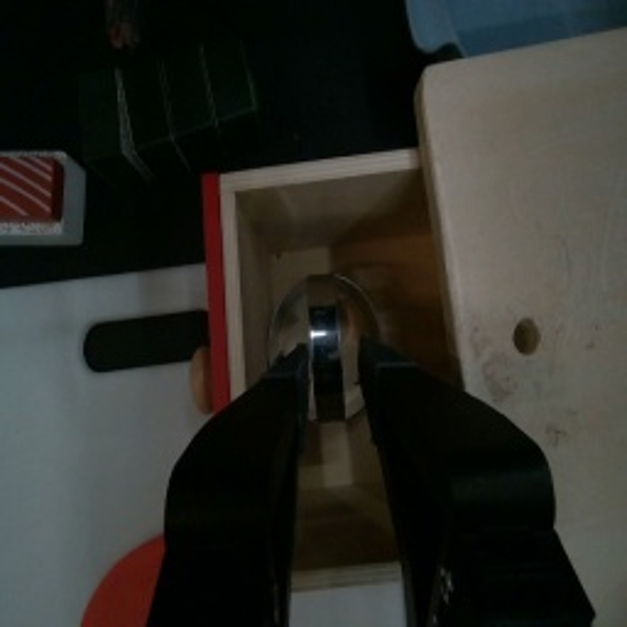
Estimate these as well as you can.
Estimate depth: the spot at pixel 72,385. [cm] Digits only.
21.4
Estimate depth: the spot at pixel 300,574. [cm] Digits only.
12.2
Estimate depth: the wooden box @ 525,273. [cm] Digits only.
11.5
